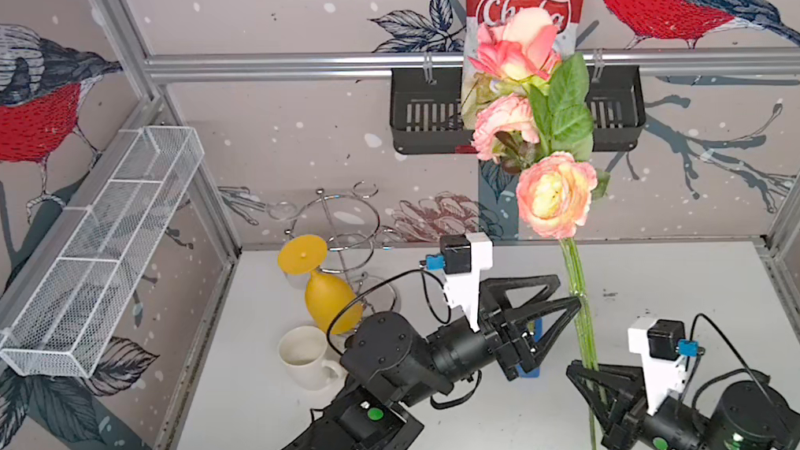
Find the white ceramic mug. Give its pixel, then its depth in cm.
(301, 351), 98.4 cm
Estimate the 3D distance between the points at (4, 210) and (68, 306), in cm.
13.5
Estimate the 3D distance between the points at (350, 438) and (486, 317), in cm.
17.3
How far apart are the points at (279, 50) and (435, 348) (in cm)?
64.8
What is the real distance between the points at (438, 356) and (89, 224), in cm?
55.5
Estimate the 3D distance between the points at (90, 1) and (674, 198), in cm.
107.2
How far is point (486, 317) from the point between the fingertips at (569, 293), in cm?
9.6
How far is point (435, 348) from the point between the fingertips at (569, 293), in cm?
15.1
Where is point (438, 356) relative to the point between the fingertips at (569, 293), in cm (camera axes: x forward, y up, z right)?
-2.7, -6.3, -13.5
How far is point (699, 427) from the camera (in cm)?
57.7
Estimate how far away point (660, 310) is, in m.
1.127
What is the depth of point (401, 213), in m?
1.229
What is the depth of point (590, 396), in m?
0.632
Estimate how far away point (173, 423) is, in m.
1.020
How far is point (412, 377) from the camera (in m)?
0.535
